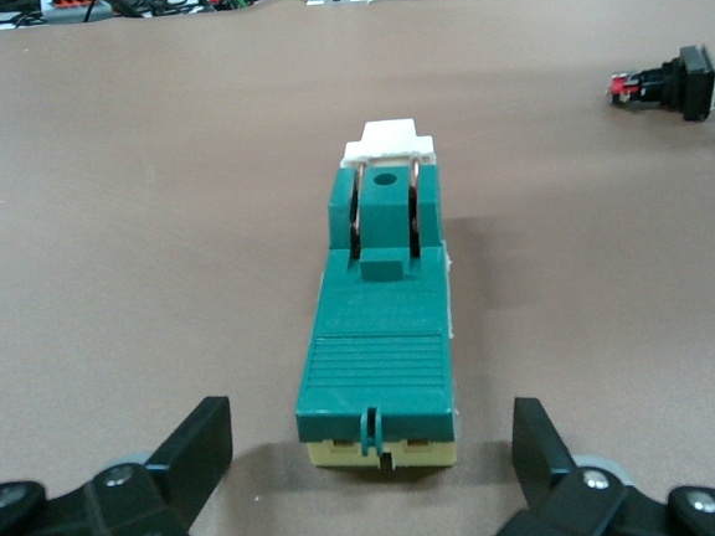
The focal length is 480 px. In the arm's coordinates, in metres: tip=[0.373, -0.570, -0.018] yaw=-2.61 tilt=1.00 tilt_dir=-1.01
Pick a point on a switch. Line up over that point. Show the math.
Switch: pixel (379, 314)
Spot straight below the gripper: (370, 426)
Gap right in the picture ≈ 0.007 m
Gap up in the picture ≈ 0.017 m
Picture right, in the arm's axes = (cos(yaw), sin(yaw)) = (cos(-2.61), sin(-2.61)) = (-0.862, -0.507)
Picture up, in the arm's axes = (-sin(yaw), cos(yaw)) = (0.507, -0.862)
Move = gap right * picture right + gap up * picture up = 0.007 * (-0.862, -0.507) + 0.017 * (0.507, -0.862) = (0.003, -0.018) m
New position = tip + move = (0.373, -0.570) + (0.003, -0.018) = (0.376, -0.588) m
Distance to move = sqrt(0.003^2 + (-0.018)^2) = 0.018 m
Lined up before moving (within 0.02 m)? 0.018 < 0.02, so yes
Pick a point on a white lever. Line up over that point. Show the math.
White lever: pixel (389, 140)
Spot straight below the gripper: (370, 426)
Gap right in the picture ≈ 0.010 m
Gap up in the picture ≈ 0.101 m
Picture right, in the arm's axes = (cos(yaw), sin(yaw)) = (cos(-2.61), sin(-2.61)) = (-0.862, -0.507)
Picture up, in the arm's axes = (-sin(yaw), cos(yaw)) = (0.507, -0.862)
Move = gap right * picture right + gap up * picture up = 0.010 * (-0.862, -0.507) + 0.101 * (0.507, -0.862) = (0.043, -0.092) m
New position = tip + move = (0.373, -0.570) + (0.043, -0.092) = (0.416, -0.662) m
Distance to move = sqrt(0.043^2 + (-0.092)^2) = 0.102 m
Lined up before moving (within 0.02 m)? 0.102 >= 0.02, so no
